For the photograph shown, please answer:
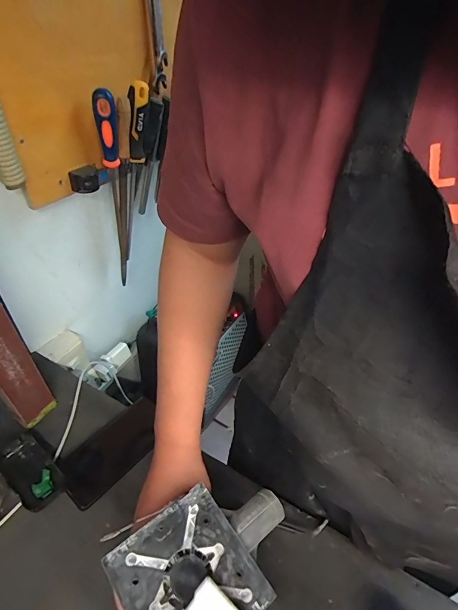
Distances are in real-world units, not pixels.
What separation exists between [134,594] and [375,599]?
30.9 centimetres

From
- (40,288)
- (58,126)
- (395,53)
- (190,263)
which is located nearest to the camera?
(395,53)

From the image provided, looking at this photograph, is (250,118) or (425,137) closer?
(425,137)

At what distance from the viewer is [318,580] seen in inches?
16.68

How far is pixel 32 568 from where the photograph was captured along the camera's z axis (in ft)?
1.32

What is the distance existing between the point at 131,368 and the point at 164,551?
678mm

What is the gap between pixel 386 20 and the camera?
15.1 cm

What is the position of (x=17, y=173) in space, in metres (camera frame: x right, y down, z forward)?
(-0.265, -0.165, 0.426)

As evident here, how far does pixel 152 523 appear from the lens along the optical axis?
316 mm

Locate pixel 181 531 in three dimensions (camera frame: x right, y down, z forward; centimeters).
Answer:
(-4.4, 21.1, 31.5)

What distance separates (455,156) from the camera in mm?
156

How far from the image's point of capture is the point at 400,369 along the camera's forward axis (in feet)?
0.69

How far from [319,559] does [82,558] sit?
297 millimetres

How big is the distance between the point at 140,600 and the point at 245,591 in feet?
0.29

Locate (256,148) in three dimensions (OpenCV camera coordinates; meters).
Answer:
(0.017, -0.097, 0.211)

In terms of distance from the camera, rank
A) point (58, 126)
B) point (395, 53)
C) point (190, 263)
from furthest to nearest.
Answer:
point (58, 126), point (190, 263), point (395, 53)

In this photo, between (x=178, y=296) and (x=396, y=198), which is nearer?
(x=396, y=198)

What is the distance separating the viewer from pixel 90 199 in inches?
22.58

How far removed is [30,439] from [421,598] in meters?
0.56

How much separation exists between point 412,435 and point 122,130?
0.52m

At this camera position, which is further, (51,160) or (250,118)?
(51,160)

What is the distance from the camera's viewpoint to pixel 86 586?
1.287 ft

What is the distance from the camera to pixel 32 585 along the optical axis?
392mm
